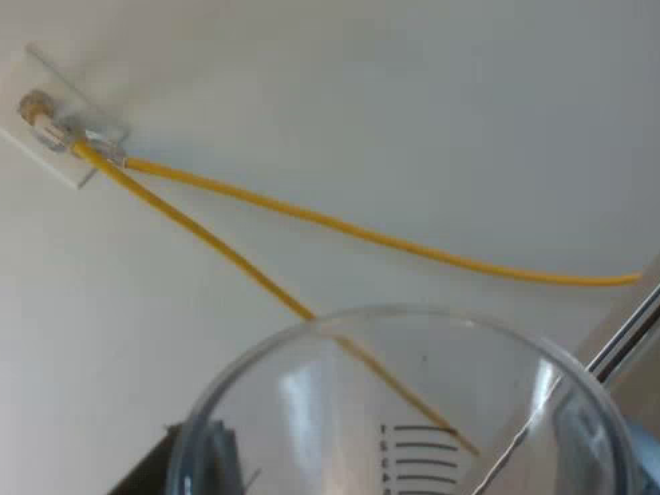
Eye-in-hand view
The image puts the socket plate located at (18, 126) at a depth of 0.794 m.
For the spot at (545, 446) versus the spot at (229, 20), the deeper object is the spot at (229, 20).
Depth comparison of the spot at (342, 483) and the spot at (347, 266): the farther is the spot at (347, 266).
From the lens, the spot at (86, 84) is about 0.806 m away.
